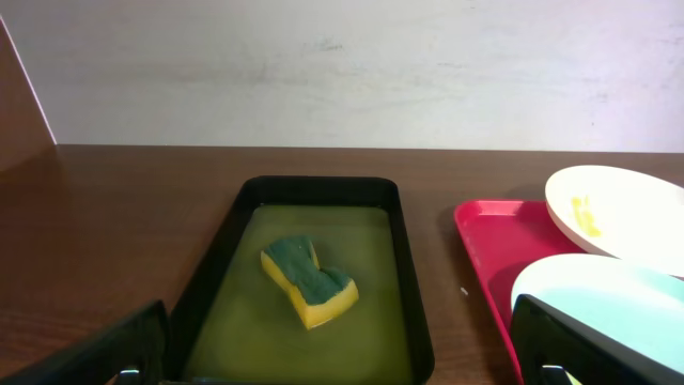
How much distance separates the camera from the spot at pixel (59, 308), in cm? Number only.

30.8

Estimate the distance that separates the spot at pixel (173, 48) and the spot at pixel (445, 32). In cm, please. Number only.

42.5

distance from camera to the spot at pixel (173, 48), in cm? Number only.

54.8

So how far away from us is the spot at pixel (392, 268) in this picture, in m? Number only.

0.348

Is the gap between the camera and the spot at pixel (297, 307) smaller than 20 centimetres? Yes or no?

no

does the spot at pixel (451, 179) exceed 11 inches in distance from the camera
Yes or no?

yes

